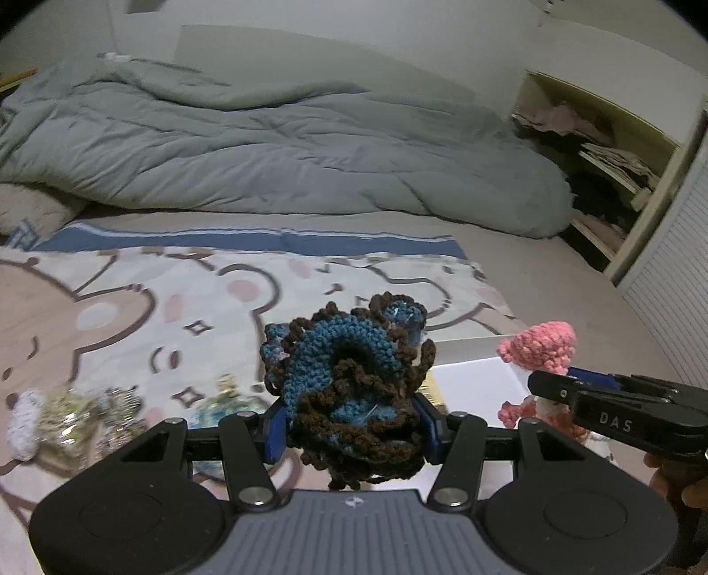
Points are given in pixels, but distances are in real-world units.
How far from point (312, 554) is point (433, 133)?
1167mm

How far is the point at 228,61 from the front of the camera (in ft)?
2.530

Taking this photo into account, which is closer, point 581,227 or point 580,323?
point 580,323

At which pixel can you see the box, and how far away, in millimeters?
(478, 367), 485 millimeters

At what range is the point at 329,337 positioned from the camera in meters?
0.126

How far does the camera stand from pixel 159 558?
3.7 centimetres

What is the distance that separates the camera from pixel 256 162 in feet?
2.064

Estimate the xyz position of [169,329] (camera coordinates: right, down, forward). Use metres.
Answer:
(-0.236, 0.009, 0.379)

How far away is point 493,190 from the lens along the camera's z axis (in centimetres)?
92.0

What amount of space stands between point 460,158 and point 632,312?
0.819m

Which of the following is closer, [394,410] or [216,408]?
[394,410]

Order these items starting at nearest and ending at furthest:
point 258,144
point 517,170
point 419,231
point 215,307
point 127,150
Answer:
point 215,307 → point 127,150 → point 258,144 → point 419,231 → point 517,170

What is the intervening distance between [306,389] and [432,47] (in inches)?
55.33

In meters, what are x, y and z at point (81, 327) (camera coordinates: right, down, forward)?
(-0.366, 0.007, 0.333)

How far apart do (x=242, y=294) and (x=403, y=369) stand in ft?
1.244

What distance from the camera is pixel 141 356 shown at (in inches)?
13.40

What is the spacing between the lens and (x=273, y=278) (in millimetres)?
496

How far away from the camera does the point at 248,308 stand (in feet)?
1.450
